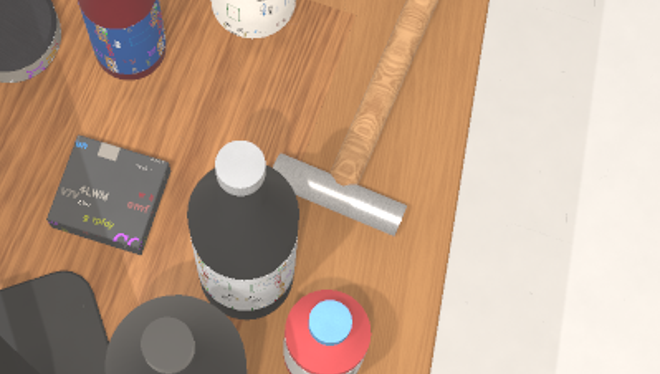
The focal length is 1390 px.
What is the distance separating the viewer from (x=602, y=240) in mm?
2082

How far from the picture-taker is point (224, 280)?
0.97 meters

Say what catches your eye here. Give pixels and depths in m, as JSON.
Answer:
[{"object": "hammer", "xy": [387, 81], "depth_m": 1.138}, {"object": "box", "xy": [110, 194], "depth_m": 1.098}, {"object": "bottle", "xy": [243, 232], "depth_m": 0.895}]

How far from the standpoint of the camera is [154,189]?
1.10 meters

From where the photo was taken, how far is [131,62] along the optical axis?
111.6cm

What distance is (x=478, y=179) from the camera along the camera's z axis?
2.10 m

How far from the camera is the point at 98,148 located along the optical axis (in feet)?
3.64

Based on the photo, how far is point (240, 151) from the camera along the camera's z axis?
828mm

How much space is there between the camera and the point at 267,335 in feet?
3.62
